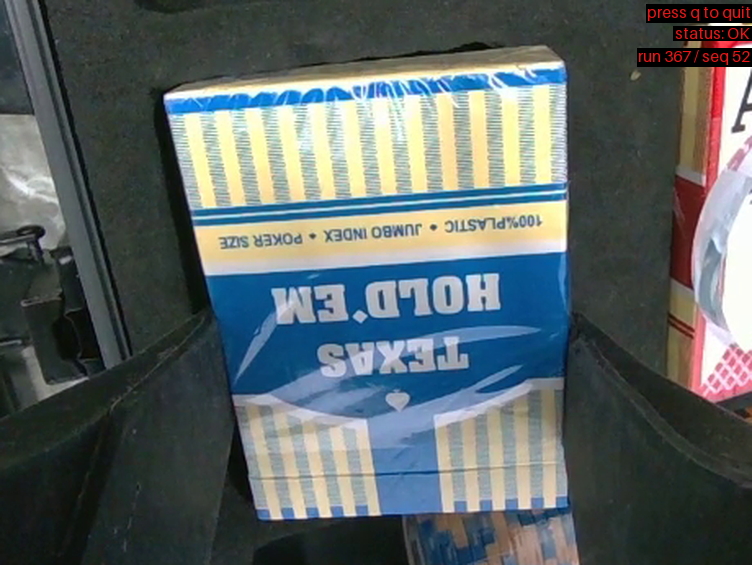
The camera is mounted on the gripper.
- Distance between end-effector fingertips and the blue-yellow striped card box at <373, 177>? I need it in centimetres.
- ~4.3 centimeters.
